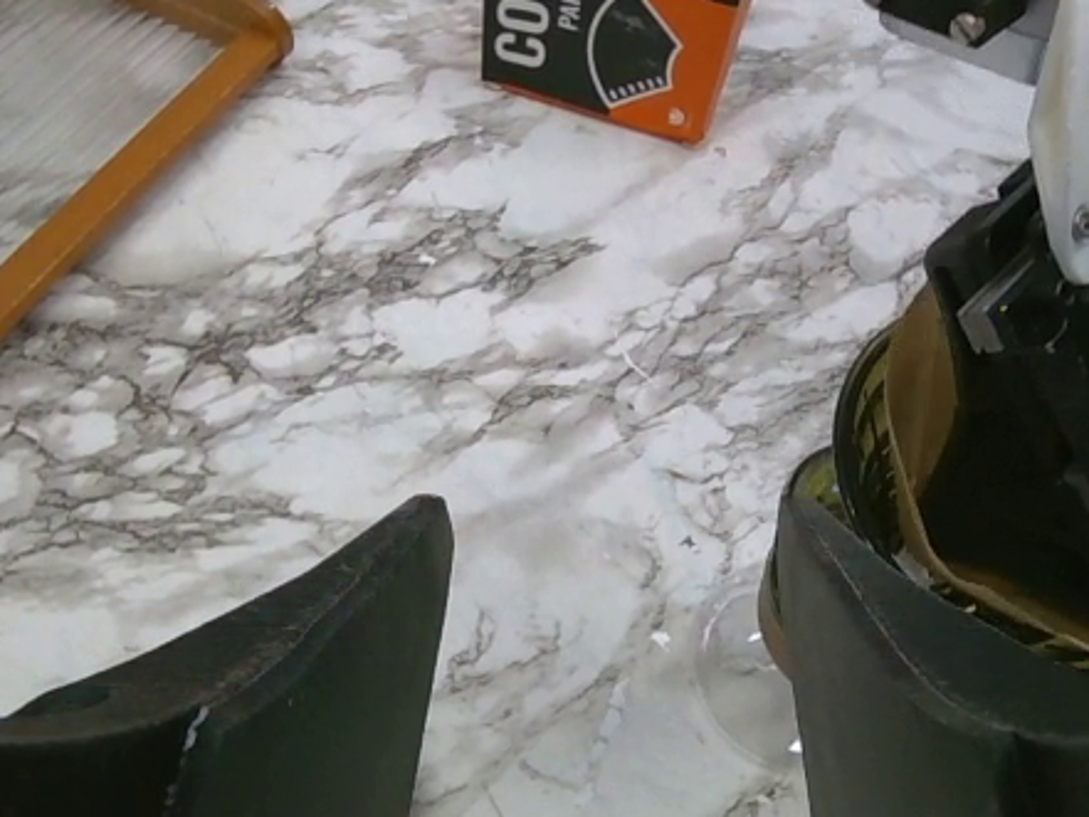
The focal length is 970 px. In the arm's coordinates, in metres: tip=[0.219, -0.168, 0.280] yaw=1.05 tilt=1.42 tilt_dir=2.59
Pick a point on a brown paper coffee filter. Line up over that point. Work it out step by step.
Brown paper coffee filter: at (922, 378)
Where the gripper would land: (515, 801)
Gap right in the picture ≈ 0.081 m
Gap up in the picture ≈ 0.064 m
Picture right, in the arm's axes = (cos(yaw), sin(yaw)) = (cos(1.05), sin(1.05)) = (0.498, 0.867)
Picture up, in the arm's axes = (-sin(yaw), cos(yaw)) = (-0.867, 0.498)
Move = gap right * picture right + gap up * picture up = 0.081 * (0.498, 0.867) + 0.064 * (-0.867, 0.498) = (-0.015, 0.102) m
Target = tip + move = (0.219, -0.168) + (-0.015, 0.102) = (0.204, -0.066) m
Length of the move = sqrt((-0.015)^2 + 0.102^2) = 0.103 m
Lined up already (within 0.02 m)? 0.103 >= 0.02, so no
